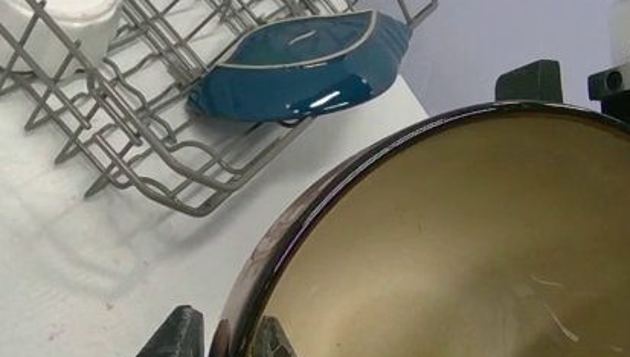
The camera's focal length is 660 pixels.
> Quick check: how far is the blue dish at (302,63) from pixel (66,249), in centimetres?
About 21.9cm, straight-line.
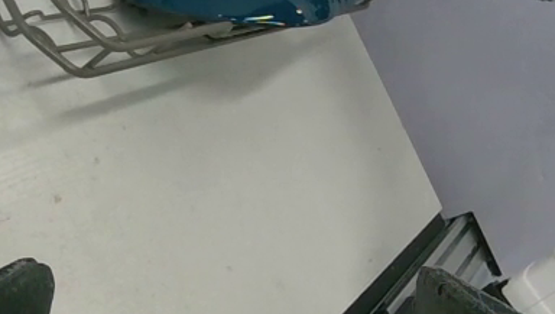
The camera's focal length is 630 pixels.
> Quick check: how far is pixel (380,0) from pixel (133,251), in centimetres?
About 50.7cm, straight-line.
